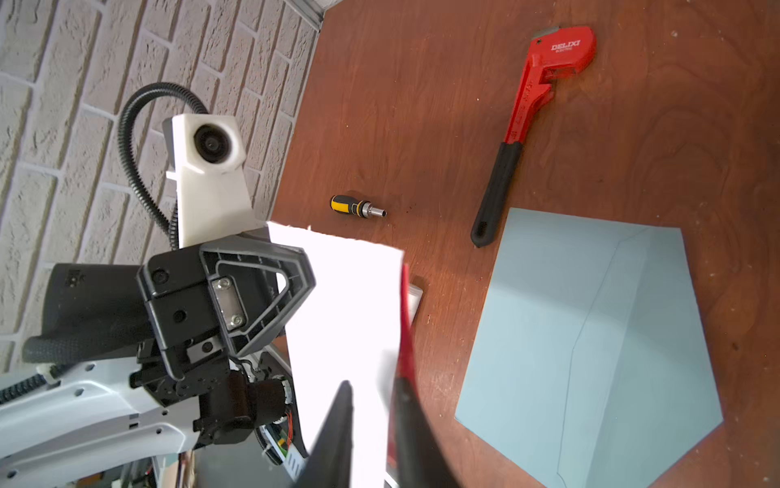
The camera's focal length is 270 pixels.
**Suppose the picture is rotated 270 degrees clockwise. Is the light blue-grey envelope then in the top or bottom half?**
top

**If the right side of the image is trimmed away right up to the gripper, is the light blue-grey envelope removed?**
yes

